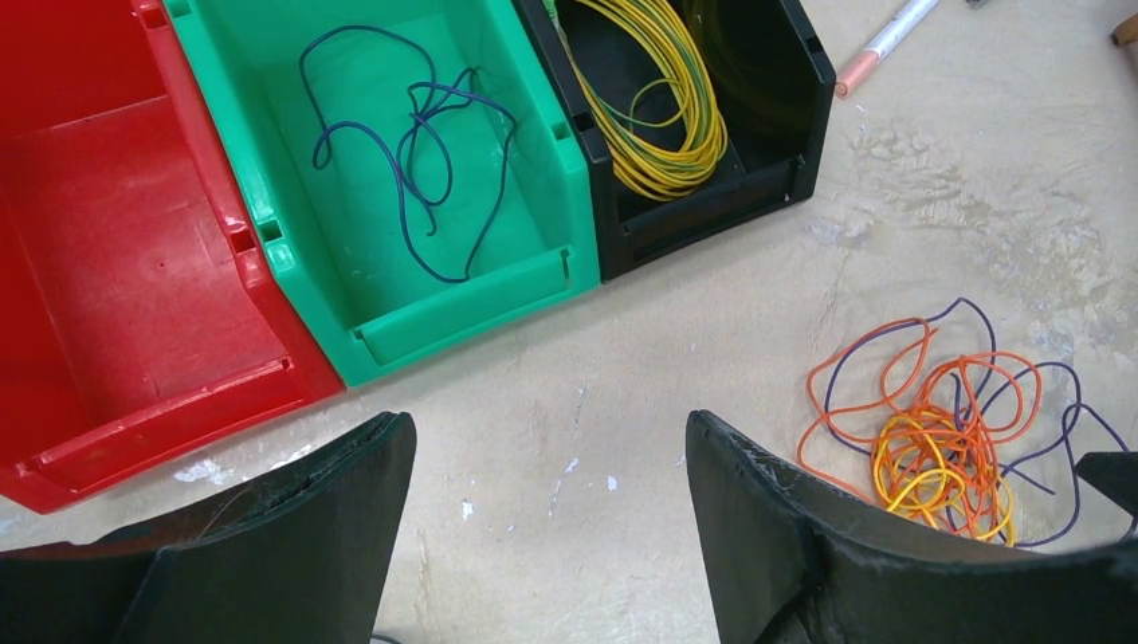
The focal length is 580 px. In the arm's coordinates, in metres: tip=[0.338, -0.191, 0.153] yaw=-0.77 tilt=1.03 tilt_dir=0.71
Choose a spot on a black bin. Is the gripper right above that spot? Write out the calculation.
Black bin: at (760, 46)
Where the gripper would land: (513, 431)
Gap right in the picture ≈ 0.107 m
Gap up in the picture ≈ 0.179 m
Picture right, in the arm's axes = (cos(yaw), sin(yaw)) = (cos(-0.77), sin(-0.77)) = (0.718, -0.696)
Picture up, in the arm's axes = (-sin(yaw), cos(yaw)) = (0.696, 0.718)
Move = gap right * picture right + gap up * picture up = 0.107 * (0.718, -0.696) + 0.179 * (0.696, 0.718) = (0.201, 0.054) m
New position = tip + move = (0.338, -0.191) + (0.201, 0.054) = (0.539, -0.137) m
Length of the move = sqrt(0.201^2 + 0.054^2) = 0.208 m
Lined up (within 0.02 m)? 0.208 >= 0.02, so no
